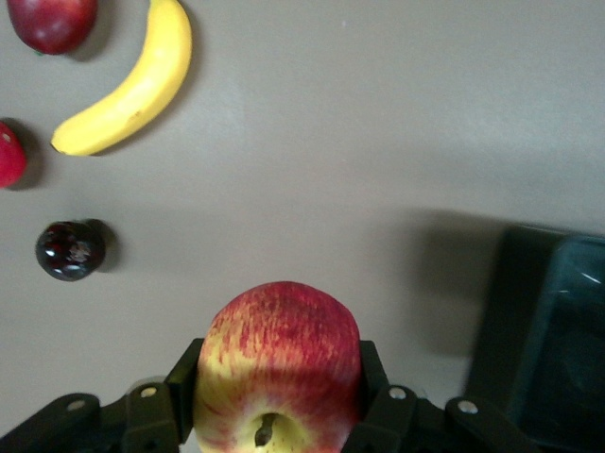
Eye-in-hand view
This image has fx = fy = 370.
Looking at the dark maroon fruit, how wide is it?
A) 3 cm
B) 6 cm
B)
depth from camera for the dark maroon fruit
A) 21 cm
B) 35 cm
B)
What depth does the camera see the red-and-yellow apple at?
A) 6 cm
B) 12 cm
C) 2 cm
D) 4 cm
B)
